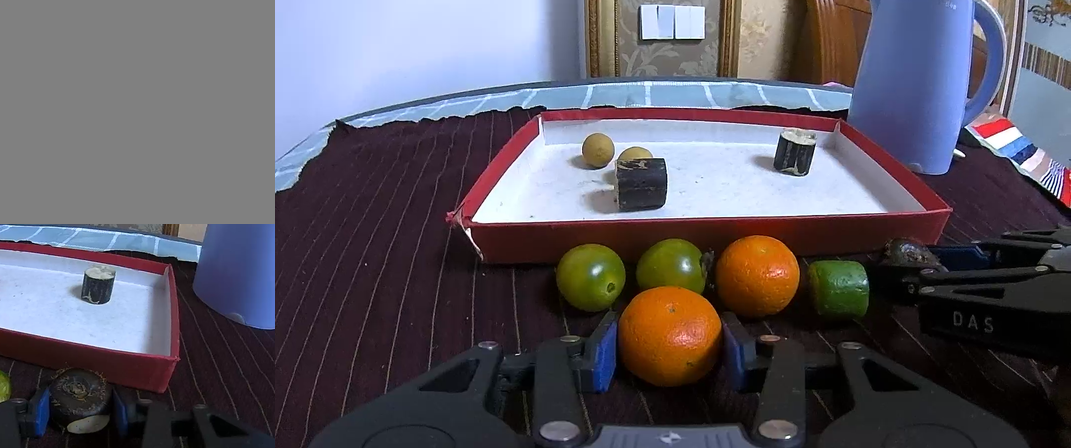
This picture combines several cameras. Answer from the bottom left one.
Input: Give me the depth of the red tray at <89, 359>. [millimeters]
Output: approximately 167 millimeters
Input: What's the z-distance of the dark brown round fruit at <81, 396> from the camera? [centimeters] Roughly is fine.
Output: approximately 13 centimeters
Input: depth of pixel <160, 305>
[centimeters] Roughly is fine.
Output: approximately 29 centimeters
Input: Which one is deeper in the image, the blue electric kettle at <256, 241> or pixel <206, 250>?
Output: pixel <206, 250>
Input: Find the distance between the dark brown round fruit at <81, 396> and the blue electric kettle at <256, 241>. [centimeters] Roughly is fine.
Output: approximately 25 centimeters
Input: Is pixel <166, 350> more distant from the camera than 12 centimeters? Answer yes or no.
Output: yes
